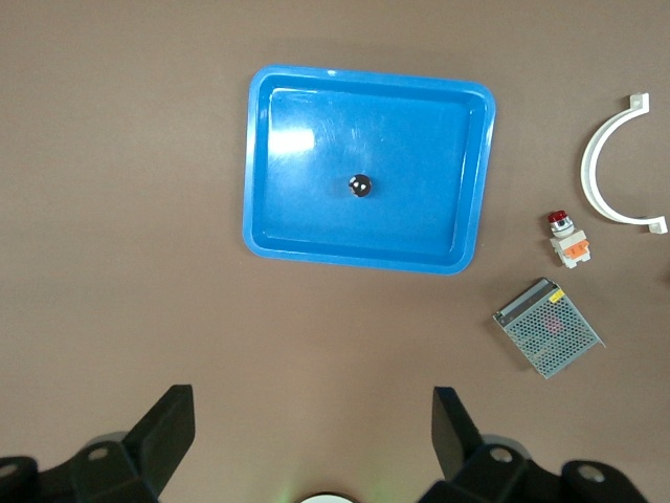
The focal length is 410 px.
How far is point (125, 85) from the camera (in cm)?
57.2
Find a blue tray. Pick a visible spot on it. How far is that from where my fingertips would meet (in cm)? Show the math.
Where the fingertips would meet: pixel (312, 409), depth ≈ 16.4 cm
Blue tray: pixel (325, 126), depth ≈ 57.7 cm
Ahead = object depth − fingertip depth = 57.7 − 16.4 = 41.3 cm
Right of the fingertips ≈ -0.8 cm
Down from the fingertips ≈ -24.7 cm
Total distance = √(ahead² + right² + down²) = √(41.3² + (-0.8)² + (-24.7)²) = 48.1 cm
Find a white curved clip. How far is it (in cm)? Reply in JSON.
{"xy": [643, 99], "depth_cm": 53.5}
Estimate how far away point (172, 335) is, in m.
0.646
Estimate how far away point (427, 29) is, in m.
0.548
